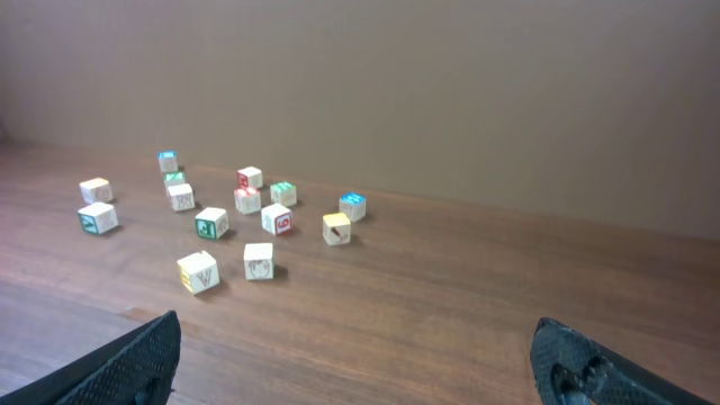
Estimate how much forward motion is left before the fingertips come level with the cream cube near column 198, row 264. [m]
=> 0.247 m
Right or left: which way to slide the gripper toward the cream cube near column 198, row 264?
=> left
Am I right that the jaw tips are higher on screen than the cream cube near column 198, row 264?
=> no
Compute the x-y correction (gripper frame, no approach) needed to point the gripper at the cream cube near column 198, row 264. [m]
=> 0.168 m left, then 0.148 m down
